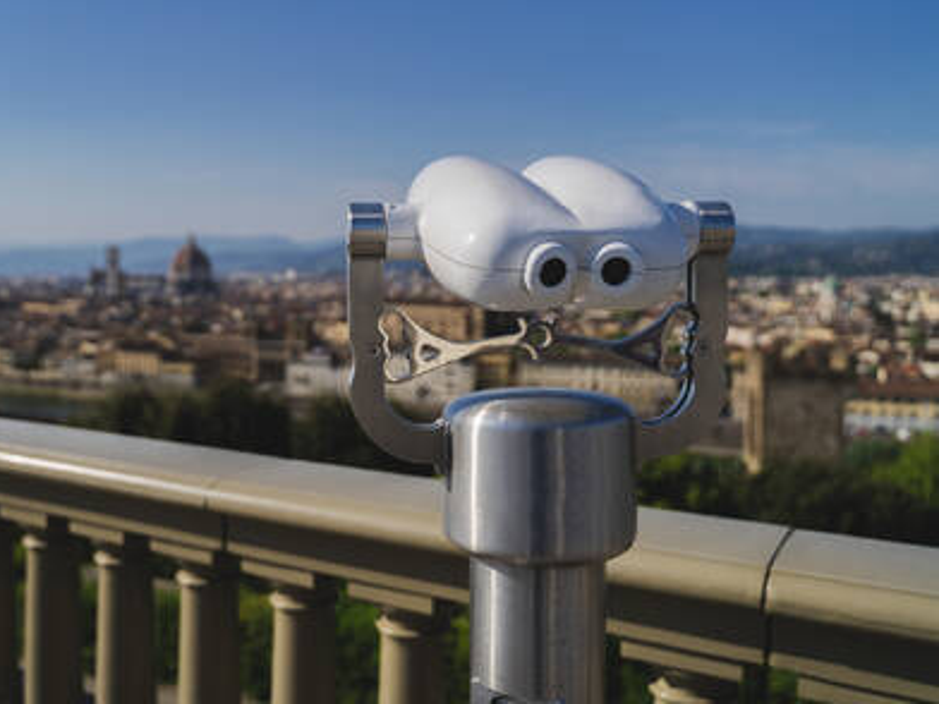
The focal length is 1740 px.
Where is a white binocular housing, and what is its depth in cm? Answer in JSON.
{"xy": [542, 235], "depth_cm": 176.8}
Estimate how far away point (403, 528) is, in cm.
243.8
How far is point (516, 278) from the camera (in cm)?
176.4
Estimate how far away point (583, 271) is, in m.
1.777
